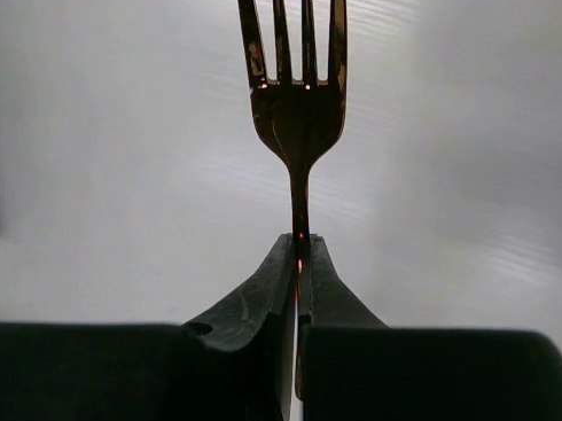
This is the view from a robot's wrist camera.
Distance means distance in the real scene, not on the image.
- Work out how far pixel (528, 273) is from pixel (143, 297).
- 0.284 m
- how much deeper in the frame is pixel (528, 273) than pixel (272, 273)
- Close to 0.142 m.
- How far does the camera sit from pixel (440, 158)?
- Somewhere near 0.240 m.
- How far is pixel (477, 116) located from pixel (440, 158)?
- It's about 0.030 m.
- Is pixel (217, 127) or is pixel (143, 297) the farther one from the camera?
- The farther one is pixel (143, 297).
